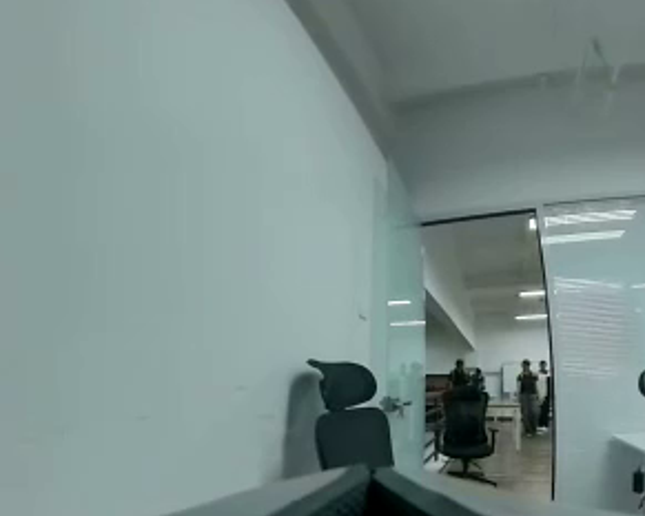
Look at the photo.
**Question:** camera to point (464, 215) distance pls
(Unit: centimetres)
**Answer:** Looks like 235.7 cm.

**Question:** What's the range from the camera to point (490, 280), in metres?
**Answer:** It's 3.693 m away.

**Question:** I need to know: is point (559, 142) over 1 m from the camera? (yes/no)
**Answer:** Yes

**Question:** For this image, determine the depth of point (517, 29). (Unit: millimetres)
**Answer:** About 1934 mm from the camera.

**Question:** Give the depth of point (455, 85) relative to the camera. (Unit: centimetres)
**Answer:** It's 248.1 cm away.

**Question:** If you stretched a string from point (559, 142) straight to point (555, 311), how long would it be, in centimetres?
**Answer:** approx 131.0 cm

